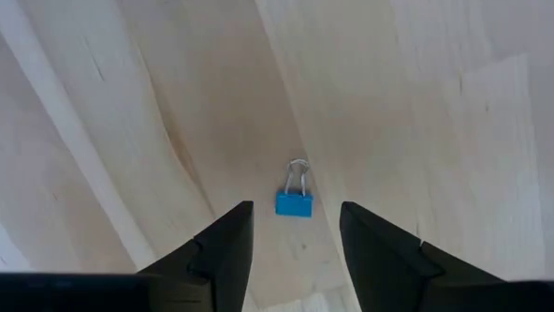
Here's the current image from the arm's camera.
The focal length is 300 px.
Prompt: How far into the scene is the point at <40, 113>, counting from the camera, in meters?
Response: Its depth is about 0.123 meters.

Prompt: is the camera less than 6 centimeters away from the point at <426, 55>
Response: No.

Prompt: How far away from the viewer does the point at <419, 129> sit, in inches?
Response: I'd estimate 5.1 inches.

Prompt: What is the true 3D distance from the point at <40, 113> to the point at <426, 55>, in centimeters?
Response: That's roughly 15.8 centimeters.

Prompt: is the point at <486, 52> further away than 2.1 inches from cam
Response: Yes.

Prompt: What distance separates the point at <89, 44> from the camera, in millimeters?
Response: Roughly 116 millimeters.

